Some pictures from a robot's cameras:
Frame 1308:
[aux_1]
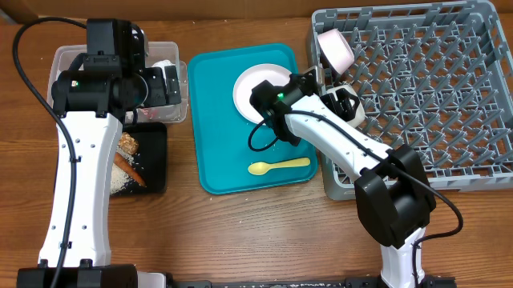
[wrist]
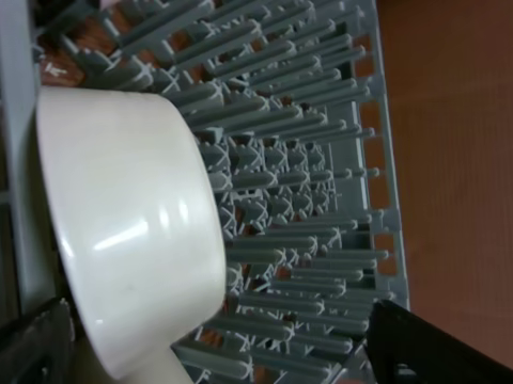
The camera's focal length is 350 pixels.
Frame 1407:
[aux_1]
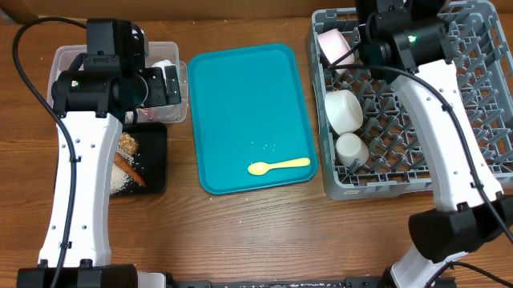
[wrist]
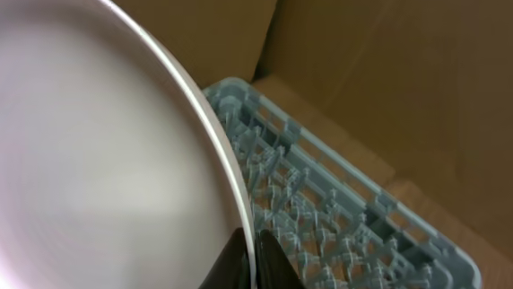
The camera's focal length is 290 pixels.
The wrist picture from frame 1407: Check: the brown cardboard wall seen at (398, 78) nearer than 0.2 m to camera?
No.
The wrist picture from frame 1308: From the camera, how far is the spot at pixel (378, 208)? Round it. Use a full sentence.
Looking through the camera, the spot at pixel (378, 208) is about 0.49 m away.
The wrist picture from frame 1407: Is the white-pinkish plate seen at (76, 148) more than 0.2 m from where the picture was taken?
No.
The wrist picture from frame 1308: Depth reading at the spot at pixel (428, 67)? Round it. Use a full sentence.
Seen from the camera, the spot at pixel (428, 67) lies at a depth of 0.63 m.
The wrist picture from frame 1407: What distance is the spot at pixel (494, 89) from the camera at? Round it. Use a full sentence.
The distance from the camera to the spot at pixel (494, 89) is 0.43 m.
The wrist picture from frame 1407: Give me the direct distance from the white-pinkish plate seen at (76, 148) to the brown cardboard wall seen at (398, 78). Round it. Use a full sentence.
The brown cardboard wall seen at (398, 78) lies at a distance from the white-pinkish plate seen at (76, 148) of about 0.53 m.
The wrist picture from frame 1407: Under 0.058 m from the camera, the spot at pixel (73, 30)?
No.
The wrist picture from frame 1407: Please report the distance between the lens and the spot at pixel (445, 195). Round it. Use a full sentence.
Measured from the camera, the spot at pixel (445, 195) is 0.56 m away.
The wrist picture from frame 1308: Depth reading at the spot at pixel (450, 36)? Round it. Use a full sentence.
The estimated depth of the spot at pixel (450, 36) from the camera is 0.61 m.
